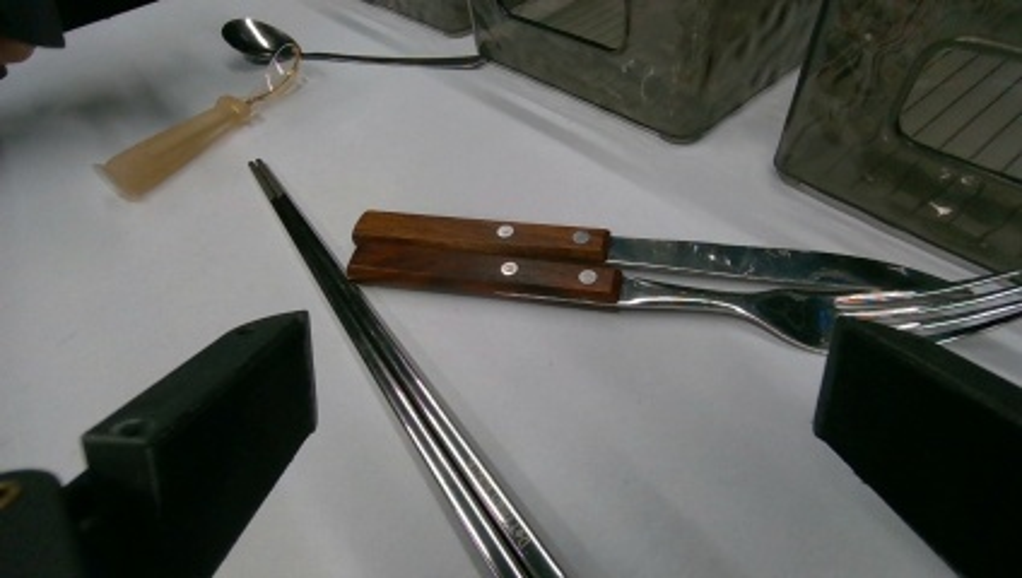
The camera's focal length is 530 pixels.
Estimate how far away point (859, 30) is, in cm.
15.1
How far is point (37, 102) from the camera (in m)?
0.353
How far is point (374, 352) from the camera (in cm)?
17.4
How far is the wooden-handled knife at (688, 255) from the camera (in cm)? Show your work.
Physical size ≈ 19.3 cm
Opposite edges: (358, 224), (941, 280)
Size in pixels = sqrt((941 - 358)^2 + (280 - 224)^2) = 586 px
Depth = focal length * physical size / size in pixels = 530 * 19.3 / 586 = 17.5 cm
